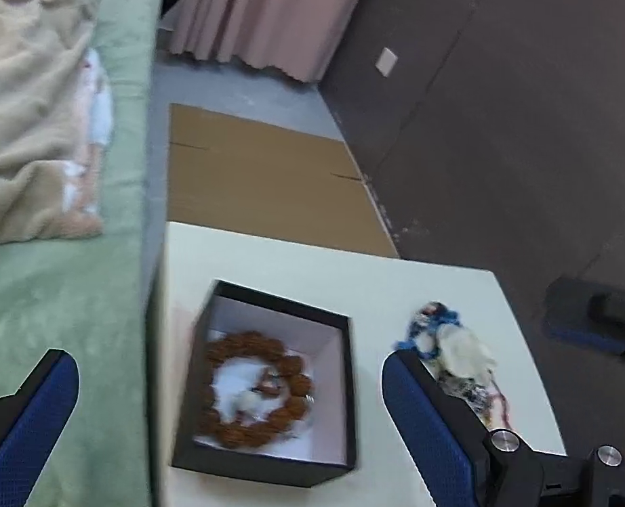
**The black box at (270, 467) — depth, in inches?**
About 8.7 inches.

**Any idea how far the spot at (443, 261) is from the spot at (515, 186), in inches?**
Roughly 11.6 inches.

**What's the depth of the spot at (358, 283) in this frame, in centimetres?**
42.9 centimetres or so.

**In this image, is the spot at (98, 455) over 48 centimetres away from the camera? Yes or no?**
no

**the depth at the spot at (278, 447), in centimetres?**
I'd say 26.8 centimetres.

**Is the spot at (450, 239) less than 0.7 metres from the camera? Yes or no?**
no

